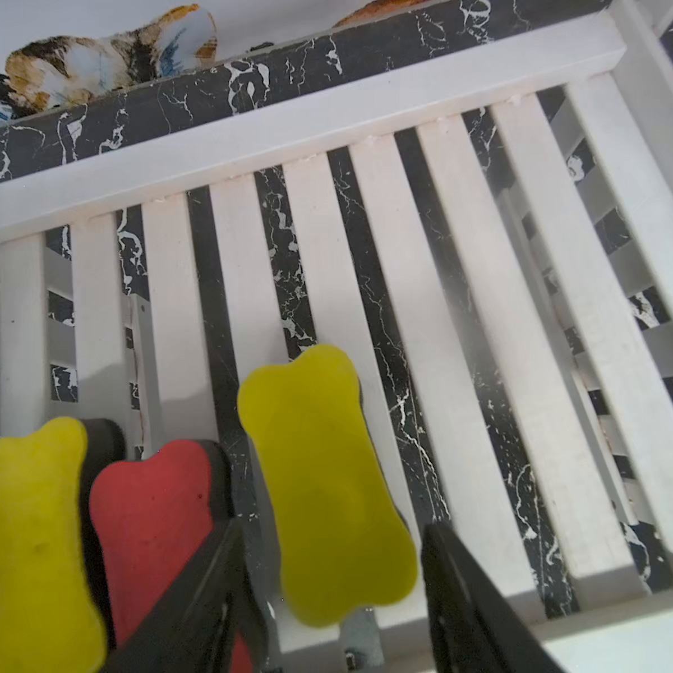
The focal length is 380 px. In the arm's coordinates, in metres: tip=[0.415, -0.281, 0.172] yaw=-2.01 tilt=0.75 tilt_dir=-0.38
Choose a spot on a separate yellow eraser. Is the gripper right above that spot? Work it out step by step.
Separate yellow eraser: at (326, 489)
Spot straight below the gripper: (337, 533)
Offset right in the image ≈ -0.003 m
Offset up in the image ≈ 0.011 m
Image right, in the arm's axes = (cos(yaw), sin(yaw)) = (cos(-2.01), sin(-2.01)) = (-0.425, -0.905)
Image up, in the arm's axes = (-sin(yaw), cos(yaw)) = (0.905, -0.425)
Move = offset right × image right + offset up × image up = -0.003 × (-0.425, -0.905) + 0.011 × (0.905, -0.425) = (0.011, -0.002) m
Goal = tip + move = (0.415, -0.281) + (0.011, -0.002) = (0.426, -0.283) m
Length of the move = √(0.011² + (-0.002)²) = 0.011 m
Lined up (within 0.02 m)? 0.011 < 0.02, so yes
